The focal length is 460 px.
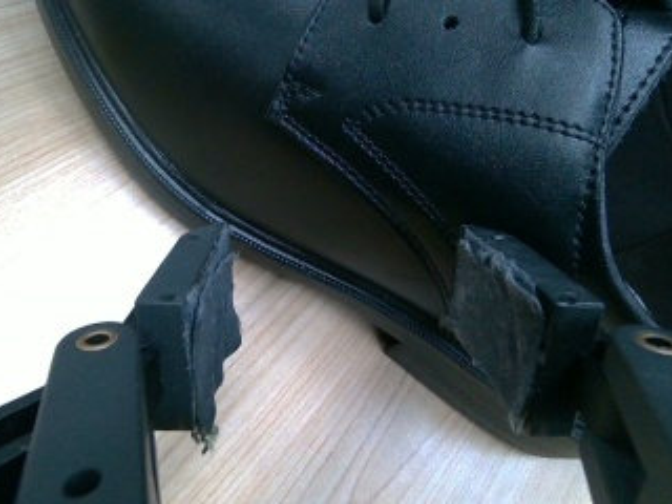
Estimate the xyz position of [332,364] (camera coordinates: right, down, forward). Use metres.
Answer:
(-0.001, 0.038, 0.156)

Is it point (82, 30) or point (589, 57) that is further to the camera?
point (82, 30)

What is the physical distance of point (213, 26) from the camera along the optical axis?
11.1cm

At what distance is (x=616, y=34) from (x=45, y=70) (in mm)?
169

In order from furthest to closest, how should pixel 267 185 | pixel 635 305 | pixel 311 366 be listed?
pixel 311 366 → pixel 267 185 → pixel 635 305

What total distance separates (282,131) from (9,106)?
0.101 meters

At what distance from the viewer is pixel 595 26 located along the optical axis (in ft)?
0.304

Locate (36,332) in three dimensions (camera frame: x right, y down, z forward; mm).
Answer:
(-86, 23, 124)

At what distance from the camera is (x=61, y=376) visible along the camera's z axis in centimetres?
5.9

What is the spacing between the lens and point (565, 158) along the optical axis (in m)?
0.093

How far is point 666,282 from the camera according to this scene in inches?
5.74

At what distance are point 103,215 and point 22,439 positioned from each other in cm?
9.5

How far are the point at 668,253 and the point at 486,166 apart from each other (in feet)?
0.276

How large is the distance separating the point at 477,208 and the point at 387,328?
0.065 meters

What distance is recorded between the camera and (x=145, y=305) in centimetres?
7.0

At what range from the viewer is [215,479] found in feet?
0.424

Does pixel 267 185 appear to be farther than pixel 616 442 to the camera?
Yes

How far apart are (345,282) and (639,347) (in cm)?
8.5

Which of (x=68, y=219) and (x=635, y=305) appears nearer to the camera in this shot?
(x=635, y=305)

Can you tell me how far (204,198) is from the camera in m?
0.143

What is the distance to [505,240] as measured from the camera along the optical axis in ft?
0.289

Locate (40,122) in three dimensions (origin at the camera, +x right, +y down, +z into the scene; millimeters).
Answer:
(-99, -44, 145)

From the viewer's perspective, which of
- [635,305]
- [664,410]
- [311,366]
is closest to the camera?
[664,410]
